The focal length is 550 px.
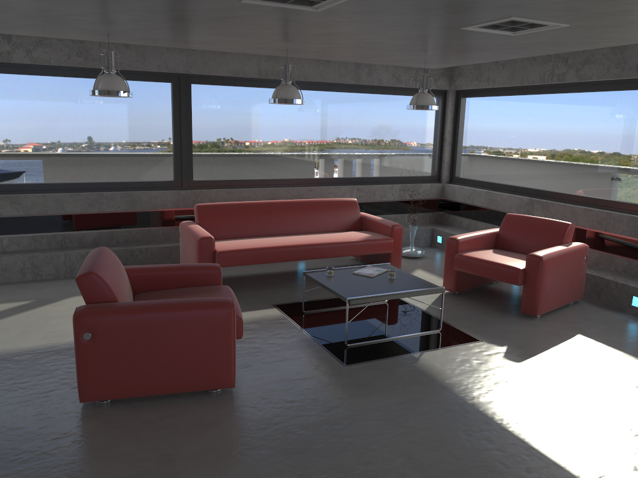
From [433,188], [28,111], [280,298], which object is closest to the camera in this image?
[280,298]

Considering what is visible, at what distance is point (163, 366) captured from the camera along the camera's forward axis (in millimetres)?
3701

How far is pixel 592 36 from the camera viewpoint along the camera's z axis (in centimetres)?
455

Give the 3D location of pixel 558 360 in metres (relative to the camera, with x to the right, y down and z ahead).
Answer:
(1.99, 1.01, 4.59)

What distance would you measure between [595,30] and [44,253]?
607cm

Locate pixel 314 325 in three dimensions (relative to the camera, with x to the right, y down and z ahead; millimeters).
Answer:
(-44, 821, 5256)

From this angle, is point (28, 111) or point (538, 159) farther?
point (538, 159)

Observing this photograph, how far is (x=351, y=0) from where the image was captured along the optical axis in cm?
347

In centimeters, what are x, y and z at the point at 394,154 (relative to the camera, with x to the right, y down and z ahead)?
(120, -134, 876)

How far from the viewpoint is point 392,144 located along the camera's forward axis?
870cm

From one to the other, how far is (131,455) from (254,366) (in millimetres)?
1325

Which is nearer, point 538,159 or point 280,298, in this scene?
point 280,298

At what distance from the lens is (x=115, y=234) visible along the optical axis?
7.04m

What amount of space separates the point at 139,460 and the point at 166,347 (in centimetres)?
78

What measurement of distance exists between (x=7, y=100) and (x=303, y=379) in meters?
4.92

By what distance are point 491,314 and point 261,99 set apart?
13.9ft

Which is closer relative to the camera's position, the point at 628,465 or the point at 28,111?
the point at 628,465

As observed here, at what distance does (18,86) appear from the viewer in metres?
6.40

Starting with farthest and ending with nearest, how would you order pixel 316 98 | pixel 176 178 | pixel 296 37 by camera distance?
1. pixel 316 98
2. pixel 176 178
3. pixel 296 37

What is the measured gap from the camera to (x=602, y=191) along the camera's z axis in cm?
667

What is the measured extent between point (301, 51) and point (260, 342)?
10.5 feet

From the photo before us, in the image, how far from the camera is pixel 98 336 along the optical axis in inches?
140

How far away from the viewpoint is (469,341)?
4.96 m
